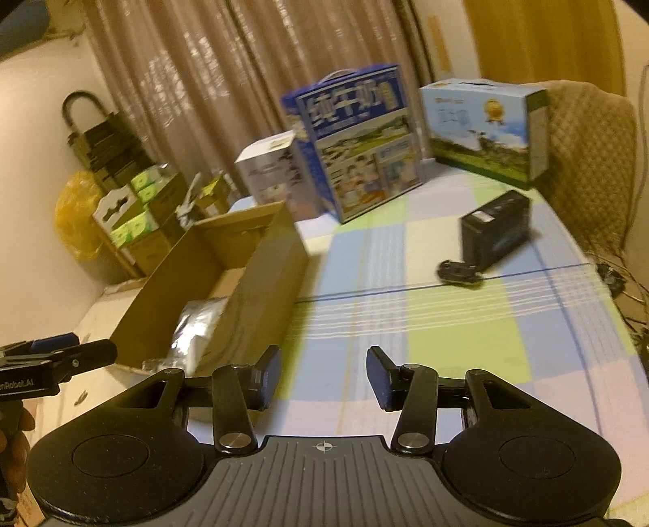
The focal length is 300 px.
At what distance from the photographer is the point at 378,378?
0.350 feet

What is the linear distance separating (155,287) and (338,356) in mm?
326

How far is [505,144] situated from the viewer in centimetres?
48.7

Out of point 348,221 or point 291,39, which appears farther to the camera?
point 291,39

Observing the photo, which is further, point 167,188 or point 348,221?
point 167,188

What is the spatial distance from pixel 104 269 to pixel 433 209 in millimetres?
1847

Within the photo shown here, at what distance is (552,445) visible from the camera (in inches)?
1.76

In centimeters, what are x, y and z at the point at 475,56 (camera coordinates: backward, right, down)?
(-52.3, 36.7, -54.8)

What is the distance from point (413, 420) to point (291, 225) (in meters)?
0.460

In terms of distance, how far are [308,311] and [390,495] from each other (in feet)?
1.418

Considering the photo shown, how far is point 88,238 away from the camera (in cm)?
125.0

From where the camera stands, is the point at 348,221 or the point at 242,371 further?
the point at 348,221

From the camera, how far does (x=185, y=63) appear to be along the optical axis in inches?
50.42

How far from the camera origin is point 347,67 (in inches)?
49.66

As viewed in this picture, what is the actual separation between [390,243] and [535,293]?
0.268m

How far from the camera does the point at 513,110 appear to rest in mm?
418

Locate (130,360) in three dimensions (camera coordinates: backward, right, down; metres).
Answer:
(-0.385, -0.301, 0.124)

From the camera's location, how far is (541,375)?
26.8cm

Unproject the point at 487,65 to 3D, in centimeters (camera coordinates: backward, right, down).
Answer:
(-51.7, 39.3, -52.3)

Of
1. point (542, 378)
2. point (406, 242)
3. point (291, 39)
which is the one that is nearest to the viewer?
point (542, 378)

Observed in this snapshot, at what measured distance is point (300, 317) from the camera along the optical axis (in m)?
0.467

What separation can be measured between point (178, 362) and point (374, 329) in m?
0.291

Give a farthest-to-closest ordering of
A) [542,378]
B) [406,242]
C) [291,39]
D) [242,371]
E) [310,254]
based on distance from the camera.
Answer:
[291,39], [310,254], [406,242], [542,378], [242,371]
